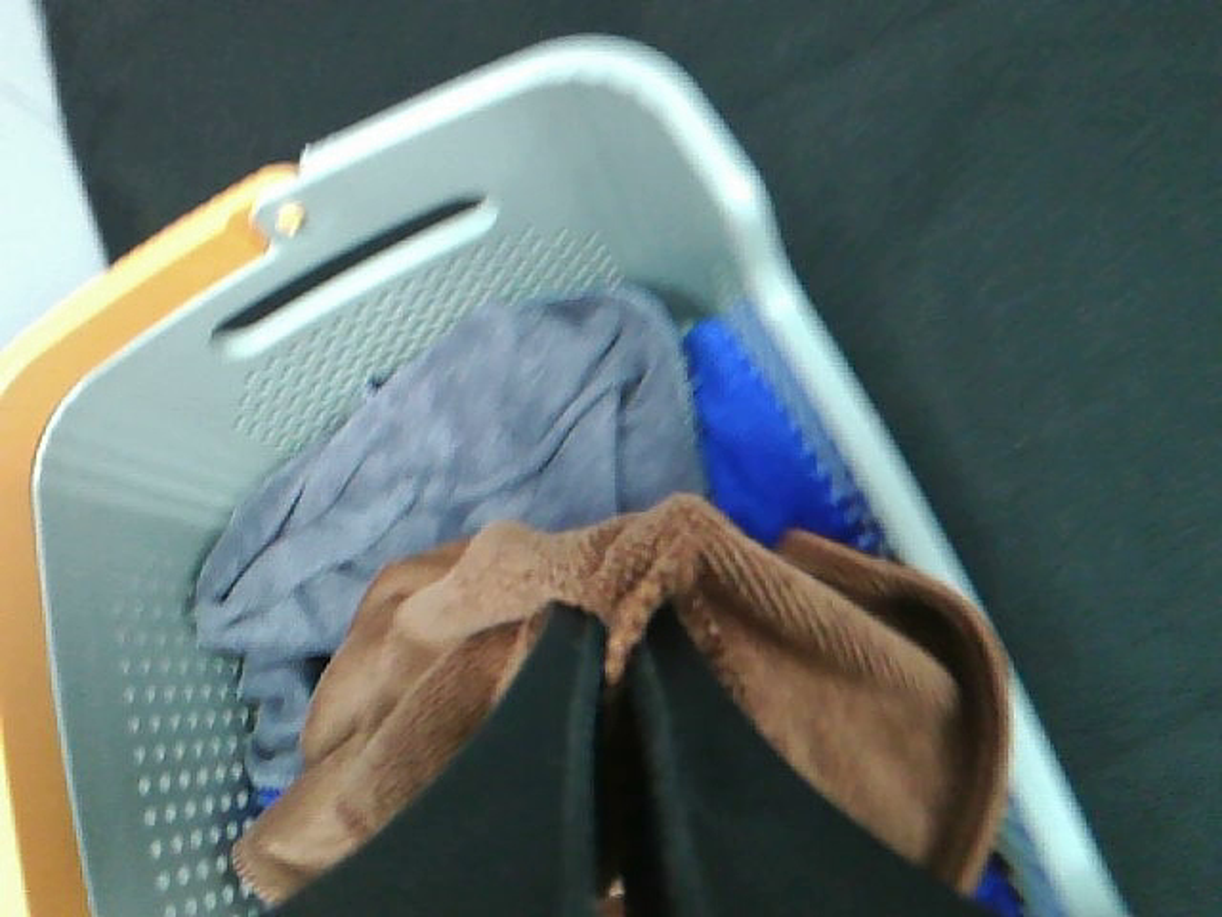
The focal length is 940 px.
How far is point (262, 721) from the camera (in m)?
0.379
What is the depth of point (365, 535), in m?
0.408
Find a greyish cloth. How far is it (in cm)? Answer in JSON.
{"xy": [478, 442], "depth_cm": 40.8}
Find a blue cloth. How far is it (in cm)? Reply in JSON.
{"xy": [743, 430], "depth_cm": 39.0}
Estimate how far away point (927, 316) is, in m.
0.435
